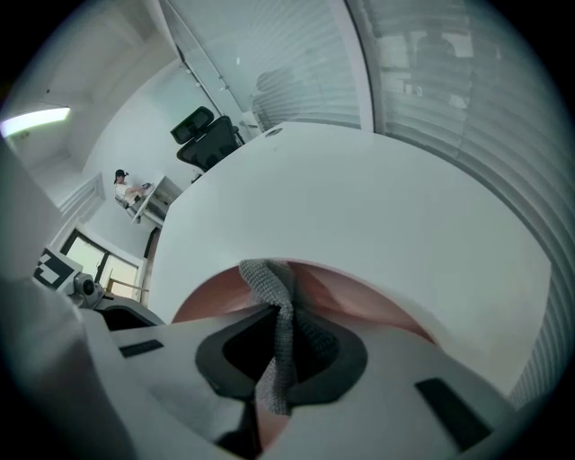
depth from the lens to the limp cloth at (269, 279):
10.3 centimetres
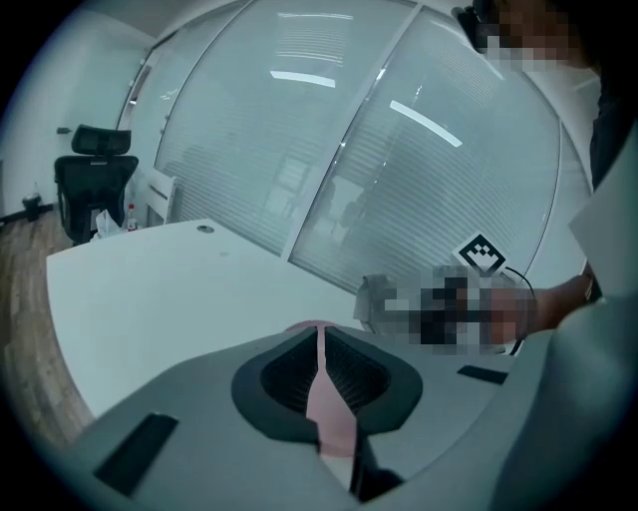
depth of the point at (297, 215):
51.1 centimetres
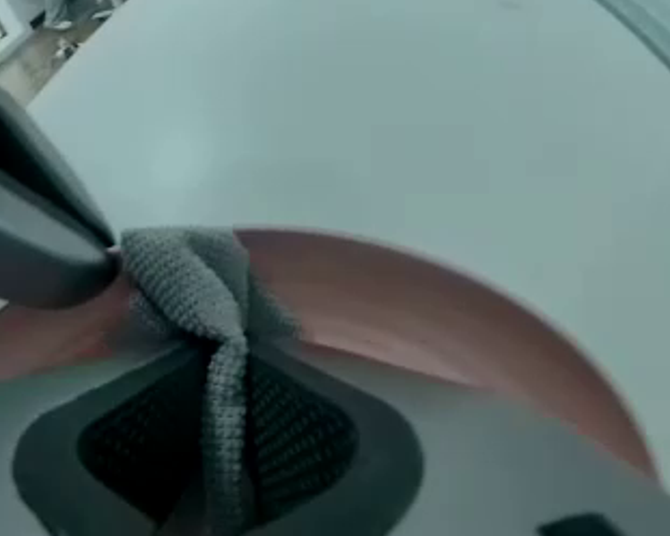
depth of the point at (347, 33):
21.9 centimetres
